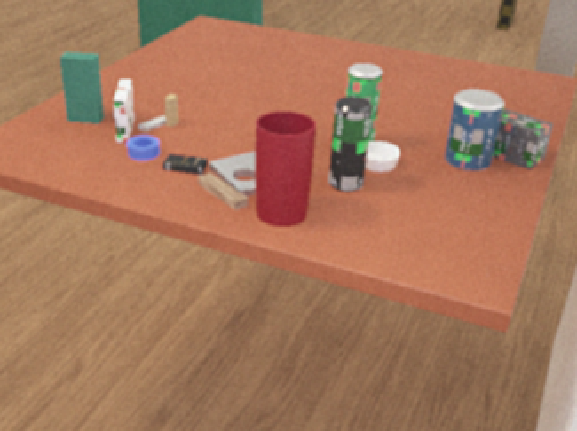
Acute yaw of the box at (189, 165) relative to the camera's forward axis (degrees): 80 degrees
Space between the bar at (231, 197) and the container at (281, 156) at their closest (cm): 1.5 cm
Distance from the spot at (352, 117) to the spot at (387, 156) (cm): 17.9 cm
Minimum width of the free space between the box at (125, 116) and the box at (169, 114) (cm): 5.7 cm
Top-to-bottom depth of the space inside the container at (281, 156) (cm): 13.8 cm
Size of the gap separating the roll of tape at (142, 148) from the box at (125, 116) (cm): 2.3 cm
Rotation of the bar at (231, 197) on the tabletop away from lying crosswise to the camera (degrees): 50 degrees
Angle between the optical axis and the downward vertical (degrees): 59 degrees
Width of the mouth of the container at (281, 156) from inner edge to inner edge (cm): 7.4 cm
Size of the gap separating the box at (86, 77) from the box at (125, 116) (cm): 3.4 cm
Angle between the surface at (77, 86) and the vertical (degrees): 0 degrees
